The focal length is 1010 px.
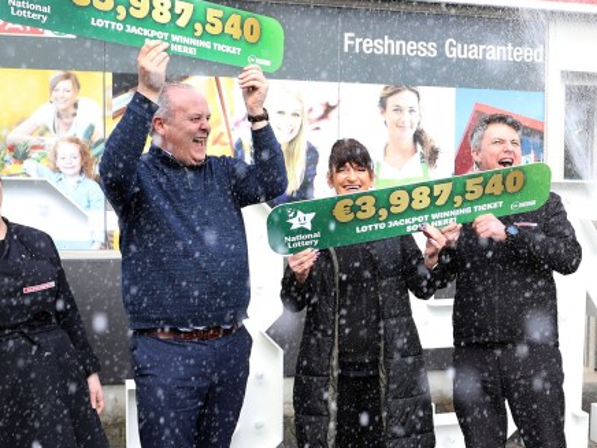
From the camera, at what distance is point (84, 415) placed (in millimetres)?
3939

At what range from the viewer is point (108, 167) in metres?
3.85

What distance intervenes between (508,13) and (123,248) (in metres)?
5.03

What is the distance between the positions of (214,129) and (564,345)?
122 inches

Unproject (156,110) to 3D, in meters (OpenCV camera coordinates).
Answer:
(-0.52, -0.42, 3.86)

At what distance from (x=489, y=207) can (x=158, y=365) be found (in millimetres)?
1418

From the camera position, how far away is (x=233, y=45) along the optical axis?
3.80 meters

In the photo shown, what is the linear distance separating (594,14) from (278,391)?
431 cm

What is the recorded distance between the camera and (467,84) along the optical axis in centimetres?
808

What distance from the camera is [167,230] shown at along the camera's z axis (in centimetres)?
398

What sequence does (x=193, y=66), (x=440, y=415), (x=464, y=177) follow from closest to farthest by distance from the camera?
(x=464, y=177), (x=440, y=415), (x=193, y=66)

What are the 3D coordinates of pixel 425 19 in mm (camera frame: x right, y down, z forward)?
(1003, -1614, 7980)

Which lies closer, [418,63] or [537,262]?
[537,262]

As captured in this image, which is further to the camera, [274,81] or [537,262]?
[274,81]

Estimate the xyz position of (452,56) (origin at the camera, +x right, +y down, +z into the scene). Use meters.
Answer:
(1.23, -1.34, 8.04)

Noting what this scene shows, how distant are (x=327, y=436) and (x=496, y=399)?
72 cm

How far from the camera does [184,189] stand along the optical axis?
13.2ft

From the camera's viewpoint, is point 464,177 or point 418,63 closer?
point 464,177

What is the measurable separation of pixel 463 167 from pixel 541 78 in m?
1.02

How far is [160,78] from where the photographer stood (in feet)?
12.2

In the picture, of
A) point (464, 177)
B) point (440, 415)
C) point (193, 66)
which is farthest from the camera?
point (193, 66)

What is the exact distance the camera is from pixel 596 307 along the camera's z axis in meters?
6.46

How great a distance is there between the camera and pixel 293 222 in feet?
12.2
